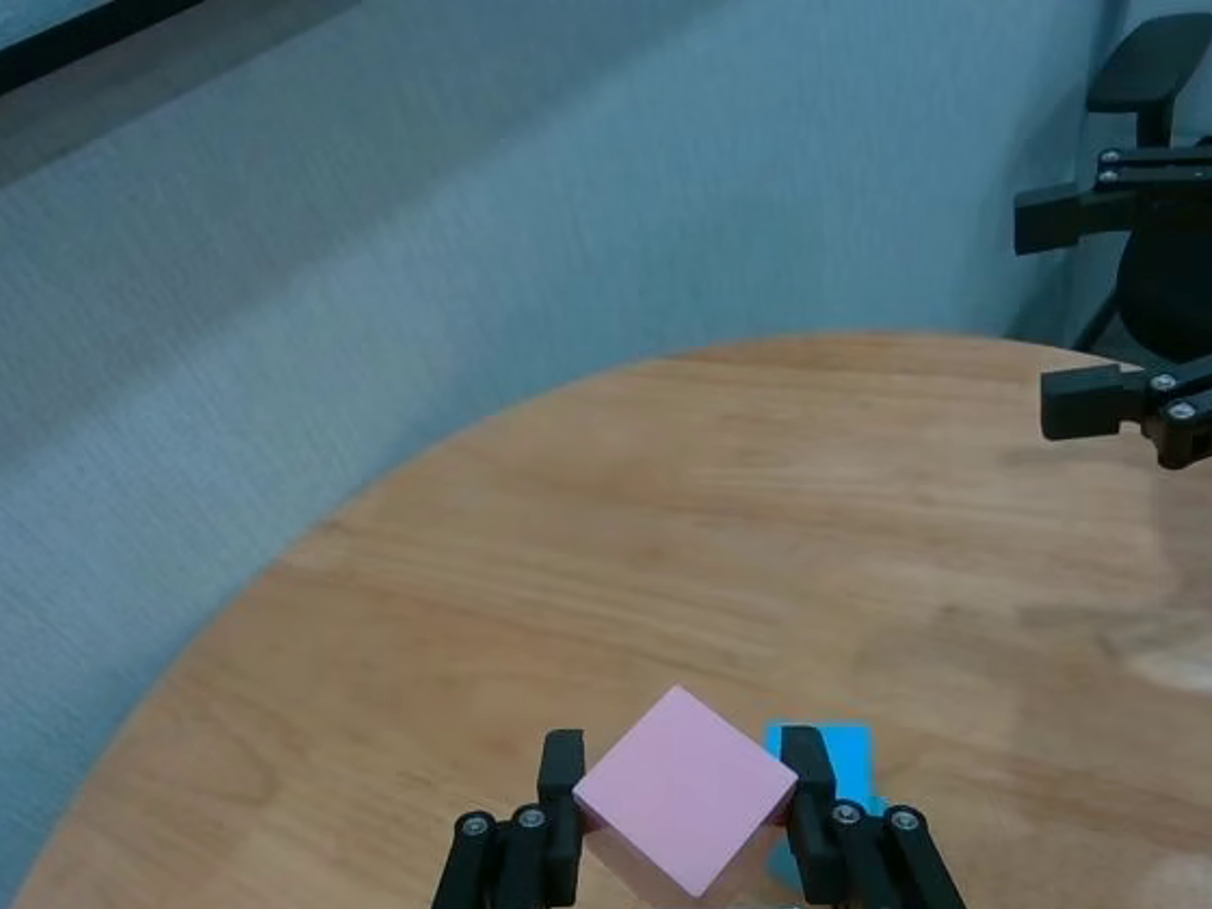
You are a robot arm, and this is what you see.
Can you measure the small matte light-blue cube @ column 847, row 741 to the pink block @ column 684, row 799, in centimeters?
10.7 cm.
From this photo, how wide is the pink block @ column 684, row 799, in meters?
0.032 m.
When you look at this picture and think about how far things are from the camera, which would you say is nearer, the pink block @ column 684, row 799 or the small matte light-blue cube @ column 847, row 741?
The pink block.
